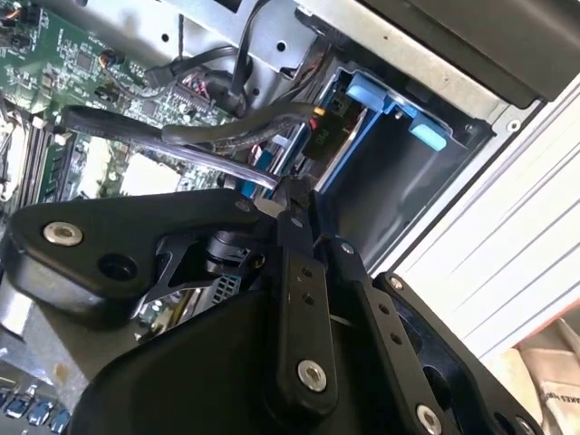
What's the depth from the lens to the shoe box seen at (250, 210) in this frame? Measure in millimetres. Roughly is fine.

No shoe box visible

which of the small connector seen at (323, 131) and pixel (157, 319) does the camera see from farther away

Pixel (157, 319)

